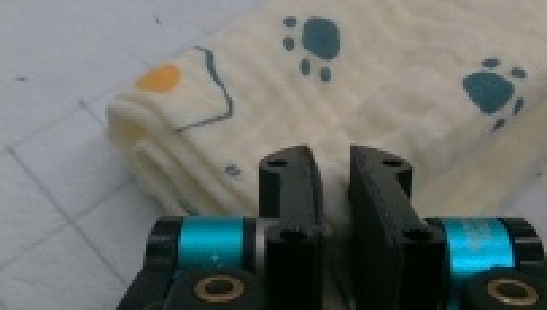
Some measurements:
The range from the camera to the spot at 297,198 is 8.7cm.
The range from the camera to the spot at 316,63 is 13.2cm.
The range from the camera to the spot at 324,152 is 11.6cm.
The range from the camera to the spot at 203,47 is 12.1cm.
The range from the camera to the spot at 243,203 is 9.9cm.
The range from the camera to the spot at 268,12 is 13.6cm.
